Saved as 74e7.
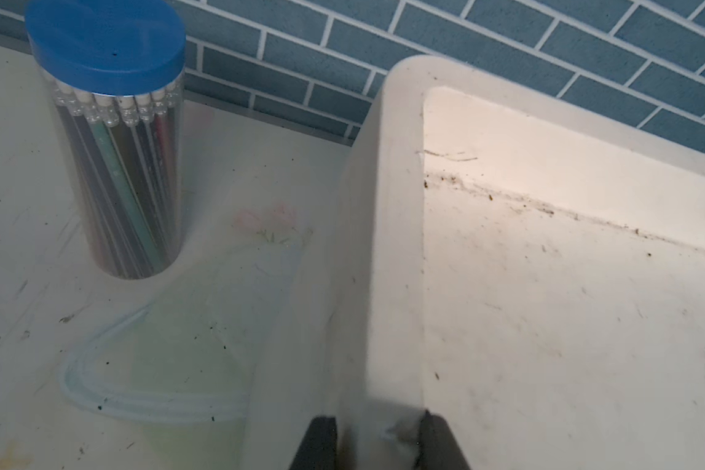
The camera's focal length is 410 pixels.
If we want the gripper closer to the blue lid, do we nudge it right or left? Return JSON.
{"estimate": "left"}
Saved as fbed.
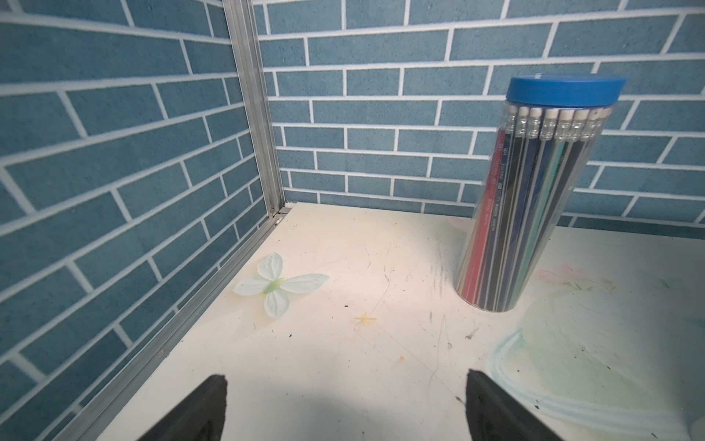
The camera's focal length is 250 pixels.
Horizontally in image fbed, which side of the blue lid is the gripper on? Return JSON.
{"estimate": "left"}
